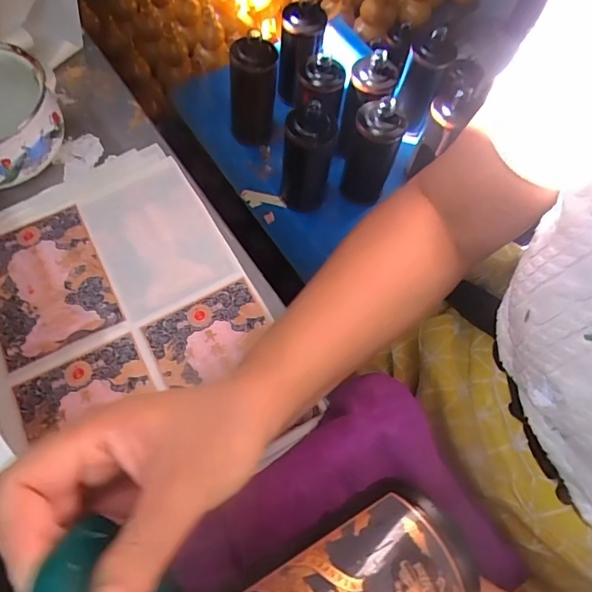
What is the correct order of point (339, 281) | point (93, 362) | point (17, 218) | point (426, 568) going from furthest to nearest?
point (17, 218), point (93, 362), point (339, 281), point (426, 568)

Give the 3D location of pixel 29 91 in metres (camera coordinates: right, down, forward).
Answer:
(-0.263, -0.202, 0.457)

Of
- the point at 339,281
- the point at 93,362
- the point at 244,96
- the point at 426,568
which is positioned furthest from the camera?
the point at 244,96

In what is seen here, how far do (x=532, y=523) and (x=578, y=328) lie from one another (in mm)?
196

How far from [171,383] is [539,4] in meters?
1.377

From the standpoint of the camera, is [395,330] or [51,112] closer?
[395,330]

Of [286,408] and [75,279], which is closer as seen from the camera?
[286,408]

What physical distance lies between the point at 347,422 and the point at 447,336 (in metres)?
0.148

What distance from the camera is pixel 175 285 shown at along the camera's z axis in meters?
0.406

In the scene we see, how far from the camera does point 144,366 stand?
370 millimetres

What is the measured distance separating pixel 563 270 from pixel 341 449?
0.563 feet

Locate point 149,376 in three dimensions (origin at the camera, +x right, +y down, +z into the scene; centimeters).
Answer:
(-11.6, 6.3, 36.7)

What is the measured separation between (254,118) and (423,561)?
0.775 metres

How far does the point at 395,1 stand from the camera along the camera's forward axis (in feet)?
4.088

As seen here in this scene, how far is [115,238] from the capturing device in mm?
430

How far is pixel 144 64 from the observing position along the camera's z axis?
42.56 inches

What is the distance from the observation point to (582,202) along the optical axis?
22.9 cm

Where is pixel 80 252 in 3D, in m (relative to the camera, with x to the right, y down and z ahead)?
(-0.194, -0.039, 0.417)

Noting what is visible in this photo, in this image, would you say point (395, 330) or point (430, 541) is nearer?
point (430, 541)

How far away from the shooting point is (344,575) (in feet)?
0.689

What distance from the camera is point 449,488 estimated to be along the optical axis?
0.948ft

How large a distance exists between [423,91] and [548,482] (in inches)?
27.04

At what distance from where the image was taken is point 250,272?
409mm
